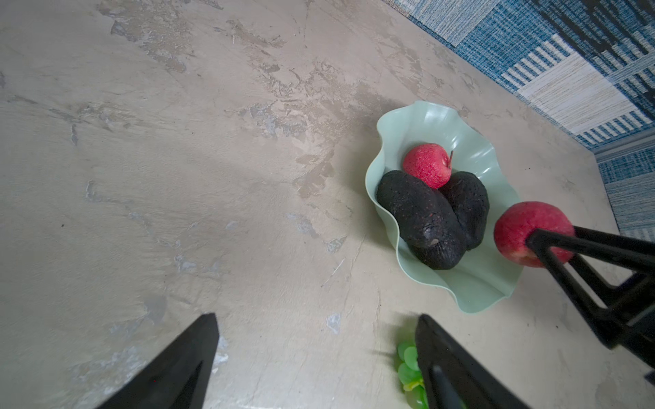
is the red apple at pixel (x=528, y=216) left of the jaws
Yes or no?

No

gripper has to go right for the pale green fruit bowl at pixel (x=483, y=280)? Yes or no?

Yes

Estimate depth: the pale green fruit bowl. (Unit: mm)

Around 260 mm

Would the hand remain short of the red apple at pixel (x=528, y=216) following a 51 mm forward move along its axis? Yes or no?

Yes

